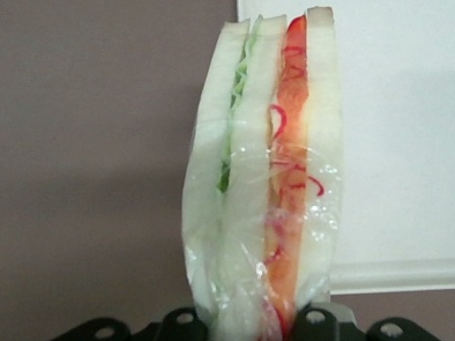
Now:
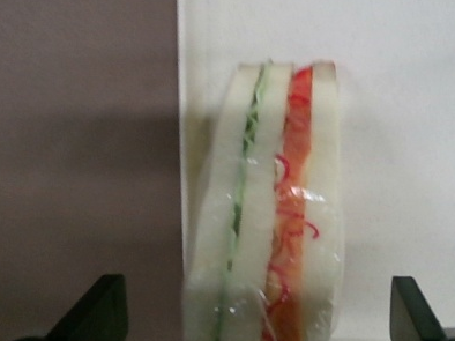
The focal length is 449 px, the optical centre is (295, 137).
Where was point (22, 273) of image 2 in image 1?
[128, 233]
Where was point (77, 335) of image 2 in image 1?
on the gripper
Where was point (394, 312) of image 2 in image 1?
on the gripper
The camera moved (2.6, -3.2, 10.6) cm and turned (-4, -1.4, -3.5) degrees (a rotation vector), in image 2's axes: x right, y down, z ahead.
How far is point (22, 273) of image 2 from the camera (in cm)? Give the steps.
Match in image 1: (128, 233)
Lens distortion: small
Without the rotation = (128, 233) rotated by (4, 1.4, 3.5) degrees = (138, 190)
Disparity in x = 138 - 22 = 116 px
Pixels from centre = 138 - 295 = -157 px
Depth = (focal length * move right - pixels from centre * move ahead) / disparity = (449 * 2.6 - (-157) * 10.6) / 116 = (1167.4 - (-1664.2)) / 116 = 2831.6 / 116 = 24.4 cm
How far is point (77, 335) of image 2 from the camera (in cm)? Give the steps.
Match in image 1: it moves with the camera, so can't triangulate
Depth ≈ 11.5 cm
